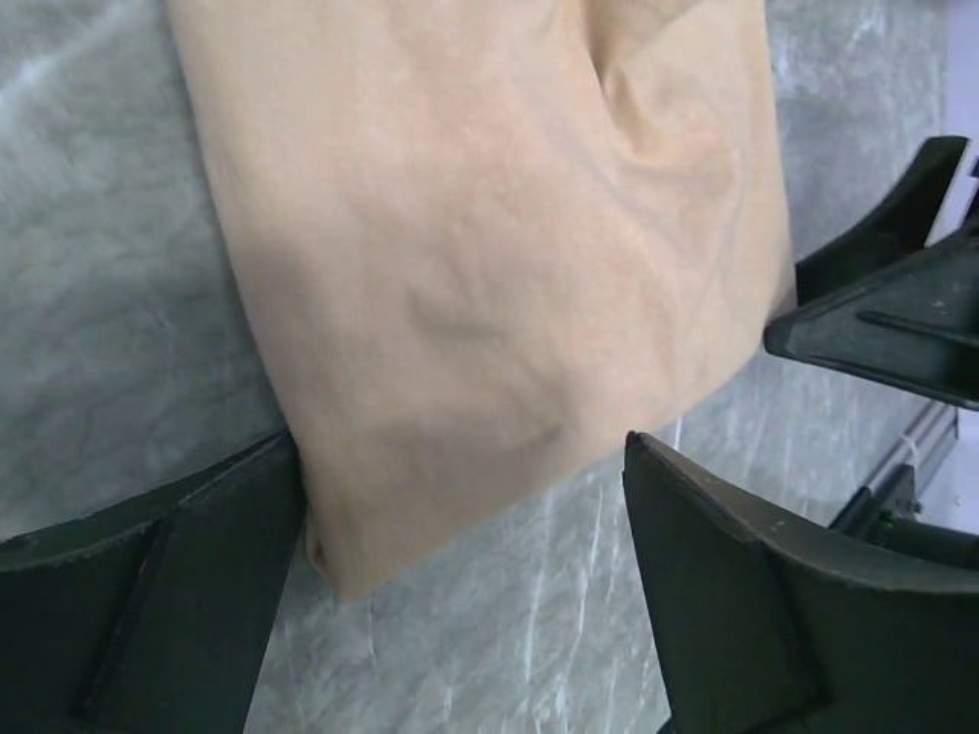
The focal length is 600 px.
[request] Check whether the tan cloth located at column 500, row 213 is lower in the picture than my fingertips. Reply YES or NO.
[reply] NO.
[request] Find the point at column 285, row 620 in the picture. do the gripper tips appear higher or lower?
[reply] Higher.
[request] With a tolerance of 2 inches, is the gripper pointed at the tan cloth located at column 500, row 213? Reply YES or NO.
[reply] YES.
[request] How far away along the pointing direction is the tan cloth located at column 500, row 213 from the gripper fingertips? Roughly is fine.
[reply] 0.05 meters.
